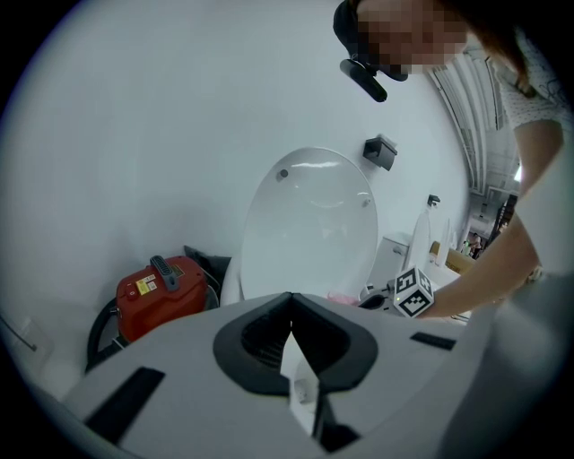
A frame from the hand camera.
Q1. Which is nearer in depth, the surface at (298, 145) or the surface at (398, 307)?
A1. the surface at (398, 307)

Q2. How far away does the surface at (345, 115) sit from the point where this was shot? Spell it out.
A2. five hundred forty-three millimetres

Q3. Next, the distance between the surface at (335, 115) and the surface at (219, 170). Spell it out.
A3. six hundred nine millimetres

